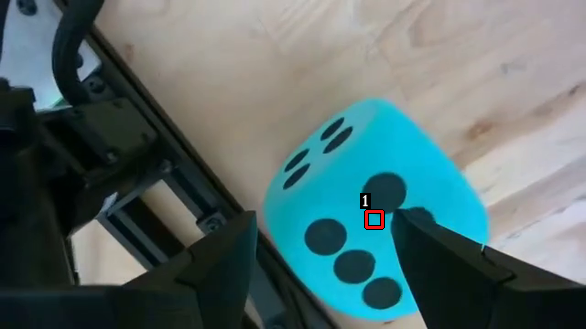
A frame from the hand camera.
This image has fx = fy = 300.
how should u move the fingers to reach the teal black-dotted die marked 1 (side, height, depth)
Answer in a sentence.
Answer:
Travel 23 millimeters to the right, 8 millimeters down and 14 millimeters forward.
